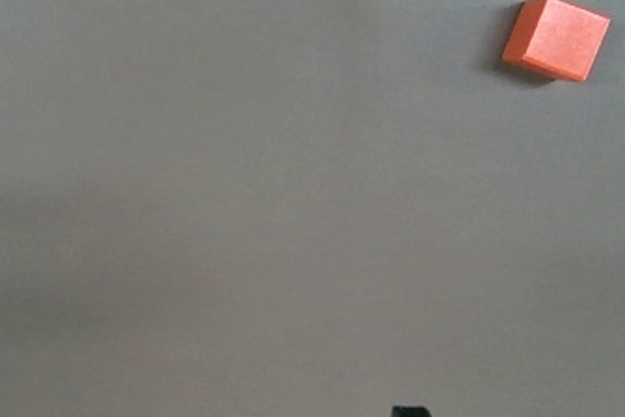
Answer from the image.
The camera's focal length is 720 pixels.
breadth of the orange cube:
61 mm.
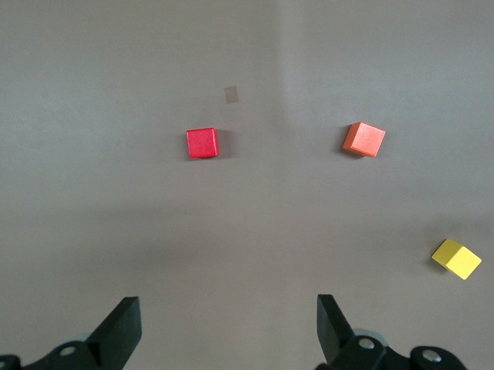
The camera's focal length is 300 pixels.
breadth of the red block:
56 mm.
